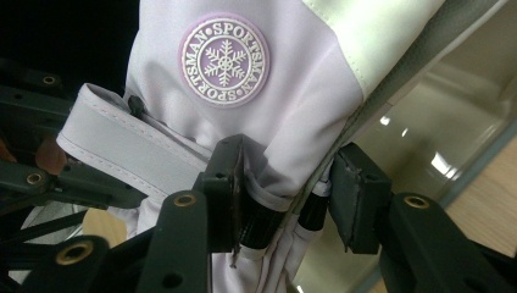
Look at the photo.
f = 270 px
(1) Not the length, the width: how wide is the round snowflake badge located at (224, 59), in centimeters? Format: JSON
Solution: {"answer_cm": 3}
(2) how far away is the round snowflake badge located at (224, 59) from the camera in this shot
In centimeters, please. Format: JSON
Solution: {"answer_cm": 8}
